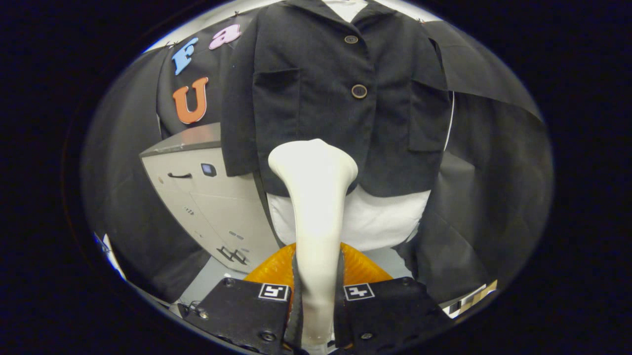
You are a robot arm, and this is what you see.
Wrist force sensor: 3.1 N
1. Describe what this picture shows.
A fisheye view shows a gripper around a smooth white object with a flared end, in front of a black buttoned jacket over a white garment, with a grey cabinet and colourful letters to the left.
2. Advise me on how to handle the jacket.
Grip the fabric gently, avoiding the buttons.
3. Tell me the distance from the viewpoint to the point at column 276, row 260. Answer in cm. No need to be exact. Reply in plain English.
In camera coordinates, the point at column 276, row 260 has a depth of 10 cm.
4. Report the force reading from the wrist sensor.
3.1 N
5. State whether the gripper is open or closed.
Closed around a white object.
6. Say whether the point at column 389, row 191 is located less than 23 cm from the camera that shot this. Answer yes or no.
no
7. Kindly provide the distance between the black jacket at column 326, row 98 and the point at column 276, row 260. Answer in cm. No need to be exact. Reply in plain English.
Taking depth into account, the black jacket at column 326, row 98 and the point at column 276, row 260 are 25 cm apart.
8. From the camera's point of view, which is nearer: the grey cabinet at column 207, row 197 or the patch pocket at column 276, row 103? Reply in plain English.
Weighing the grey cabinet at column 207, row 197 against the patch pocket at column 276, row 103 for camera distance, the nearer is the patch pocket.
